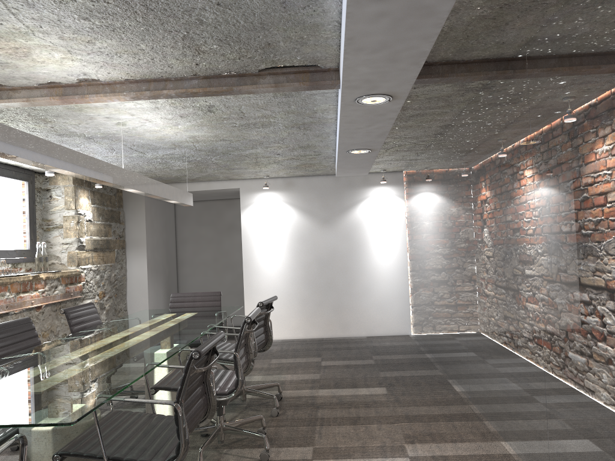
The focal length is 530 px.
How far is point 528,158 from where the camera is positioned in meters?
2.61

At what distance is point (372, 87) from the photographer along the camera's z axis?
2.73 metres

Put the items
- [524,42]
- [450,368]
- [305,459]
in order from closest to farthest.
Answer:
[524,42] < [305,459] < [450,368]

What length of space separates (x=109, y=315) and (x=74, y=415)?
5095mm

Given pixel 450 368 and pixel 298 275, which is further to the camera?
pixel 298 275

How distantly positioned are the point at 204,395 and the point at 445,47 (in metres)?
2.02

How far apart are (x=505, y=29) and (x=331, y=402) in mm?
2916

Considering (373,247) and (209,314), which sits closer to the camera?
(209,314)

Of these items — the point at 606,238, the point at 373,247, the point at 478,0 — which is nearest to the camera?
the point at 606,238

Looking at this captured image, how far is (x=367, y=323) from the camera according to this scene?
6983 millimetres

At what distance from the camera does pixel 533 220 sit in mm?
2583

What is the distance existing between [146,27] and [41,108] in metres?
1.49

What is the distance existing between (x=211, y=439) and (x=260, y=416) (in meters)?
0.46

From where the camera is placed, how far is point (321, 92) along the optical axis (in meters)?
3.24

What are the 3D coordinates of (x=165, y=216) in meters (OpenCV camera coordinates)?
(-2.14, -0.21, 8.03)

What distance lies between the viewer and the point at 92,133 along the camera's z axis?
4061 mm

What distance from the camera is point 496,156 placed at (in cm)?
310

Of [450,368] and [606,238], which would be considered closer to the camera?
[606,238]

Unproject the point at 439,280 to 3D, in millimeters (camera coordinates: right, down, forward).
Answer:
(1225, 464, 4927)

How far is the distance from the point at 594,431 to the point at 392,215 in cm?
504

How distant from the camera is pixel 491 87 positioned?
3139mm

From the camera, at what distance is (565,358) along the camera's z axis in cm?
229

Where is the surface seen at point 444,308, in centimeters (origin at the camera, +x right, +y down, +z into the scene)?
(123, 70, 477)
